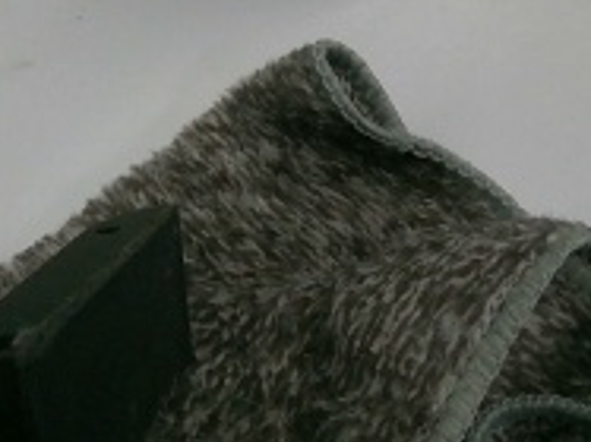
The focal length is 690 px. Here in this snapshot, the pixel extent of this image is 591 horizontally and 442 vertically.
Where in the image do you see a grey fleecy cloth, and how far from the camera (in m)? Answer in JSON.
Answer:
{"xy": [374, 348], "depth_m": 0.120}

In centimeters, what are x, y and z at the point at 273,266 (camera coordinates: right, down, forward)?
(-0.4, 1.0, 15.2)

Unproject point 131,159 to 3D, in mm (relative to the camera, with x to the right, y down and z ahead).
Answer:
(-41, -16, 186)

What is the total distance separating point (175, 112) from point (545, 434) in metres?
0.125

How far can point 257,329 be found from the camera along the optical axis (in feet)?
0.438

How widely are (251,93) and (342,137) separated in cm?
2.6

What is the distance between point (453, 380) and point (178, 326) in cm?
4.5

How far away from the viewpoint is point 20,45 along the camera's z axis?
0.204m

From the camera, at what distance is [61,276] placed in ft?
0.253

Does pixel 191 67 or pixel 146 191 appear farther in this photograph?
pixel 191 67

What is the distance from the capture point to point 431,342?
0.114 m

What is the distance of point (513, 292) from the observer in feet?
0.368

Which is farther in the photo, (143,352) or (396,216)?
(396,216)

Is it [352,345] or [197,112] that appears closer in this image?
[352,345]

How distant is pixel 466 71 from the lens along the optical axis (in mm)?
200

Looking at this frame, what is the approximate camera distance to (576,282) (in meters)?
0.130

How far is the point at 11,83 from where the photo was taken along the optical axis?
0.648 ft

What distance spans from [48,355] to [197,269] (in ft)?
0.285
